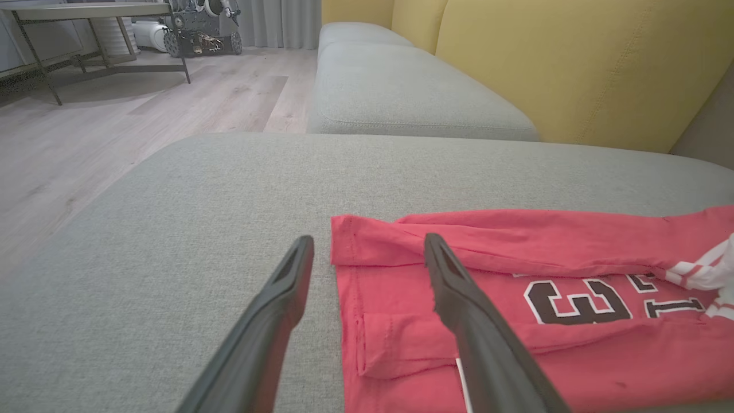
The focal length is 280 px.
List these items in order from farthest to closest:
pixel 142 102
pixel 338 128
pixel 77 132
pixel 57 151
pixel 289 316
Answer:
pixel 142 102 → pixel 77 132 → pixel 57 151 → pixel 338 128 → pixel 289 316

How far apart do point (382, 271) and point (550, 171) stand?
0.295m

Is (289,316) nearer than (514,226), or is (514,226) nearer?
(289,316)

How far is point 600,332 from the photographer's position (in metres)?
0.179

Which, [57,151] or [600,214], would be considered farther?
[57,151]

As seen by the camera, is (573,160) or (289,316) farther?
(573,160)

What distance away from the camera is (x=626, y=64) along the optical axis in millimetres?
535

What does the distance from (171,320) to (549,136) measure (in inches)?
33.01

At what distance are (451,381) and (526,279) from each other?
0.358 ft

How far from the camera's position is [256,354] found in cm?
6.3

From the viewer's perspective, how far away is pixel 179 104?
1.564 metres

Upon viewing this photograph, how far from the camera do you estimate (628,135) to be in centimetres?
62.0

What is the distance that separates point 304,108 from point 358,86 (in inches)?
40.16

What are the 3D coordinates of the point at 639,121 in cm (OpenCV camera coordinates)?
(60.9, -21.9, 60.0)

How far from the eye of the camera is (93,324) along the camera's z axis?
0.181 metres

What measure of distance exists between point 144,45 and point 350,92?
3266mm

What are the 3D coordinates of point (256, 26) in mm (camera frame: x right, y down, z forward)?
(-1257, -2187, 3116)

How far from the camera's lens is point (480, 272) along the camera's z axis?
224mm

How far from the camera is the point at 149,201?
0.948ft

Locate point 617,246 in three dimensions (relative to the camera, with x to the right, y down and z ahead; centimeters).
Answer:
(22.7, 2.6, 24.6)

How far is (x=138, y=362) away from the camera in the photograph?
0.166m

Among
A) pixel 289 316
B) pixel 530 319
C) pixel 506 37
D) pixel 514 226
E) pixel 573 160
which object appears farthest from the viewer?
pixel 506 37

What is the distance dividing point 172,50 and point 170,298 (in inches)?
128.23
